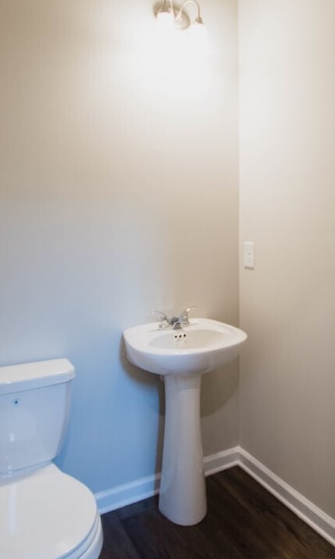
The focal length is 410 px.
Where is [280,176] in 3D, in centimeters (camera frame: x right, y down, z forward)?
(50, -46, 178)

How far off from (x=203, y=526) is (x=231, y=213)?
1.43 metres

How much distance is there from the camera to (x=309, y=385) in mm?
1731

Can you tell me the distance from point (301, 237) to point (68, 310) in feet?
3.36

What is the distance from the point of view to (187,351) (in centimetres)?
153

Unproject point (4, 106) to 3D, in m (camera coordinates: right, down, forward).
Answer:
(-0.61, -0.64, 1.51)

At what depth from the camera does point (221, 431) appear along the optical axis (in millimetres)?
2177

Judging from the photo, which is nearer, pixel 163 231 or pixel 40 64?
pixel 40 64

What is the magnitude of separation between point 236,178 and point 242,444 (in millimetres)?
1418

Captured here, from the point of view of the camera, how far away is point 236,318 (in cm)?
215

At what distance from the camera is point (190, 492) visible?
1.78 m

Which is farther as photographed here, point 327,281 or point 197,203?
point 197,203

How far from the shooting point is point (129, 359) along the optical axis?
5.73 feet

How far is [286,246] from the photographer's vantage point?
1.79 metres

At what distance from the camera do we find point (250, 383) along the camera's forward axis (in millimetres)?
2111

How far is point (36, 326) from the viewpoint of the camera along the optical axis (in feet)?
5.38

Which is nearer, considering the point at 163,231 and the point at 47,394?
the point at 47,394

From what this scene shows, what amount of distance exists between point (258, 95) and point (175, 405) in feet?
4.79

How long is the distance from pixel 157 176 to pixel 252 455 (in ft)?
4.91

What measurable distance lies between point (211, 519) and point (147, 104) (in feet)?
6.05

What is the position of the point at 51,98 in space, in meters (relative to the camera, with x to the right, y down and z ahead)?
(-0.45, -0.71, 1.58)
